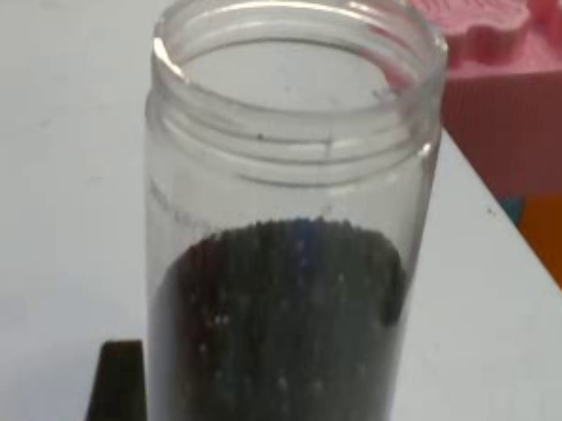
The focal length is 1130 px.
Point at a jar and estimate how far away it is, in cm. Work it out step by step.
Position in the image: (296, 83)
Edges: (146, 250), (412, 275)
Apparent size = √((412 − 146)² + (275 − 250)²) = 267 px
Physical size ≈ 6.0 cm
Distance from the camera = focal length × physical size / apparent size = 1130 × 6.0 / 267 = 25.4 cm
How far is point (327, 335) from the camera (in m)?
0.248
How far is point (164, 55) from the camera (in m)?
0.231
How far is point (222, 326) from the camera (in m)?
0.250
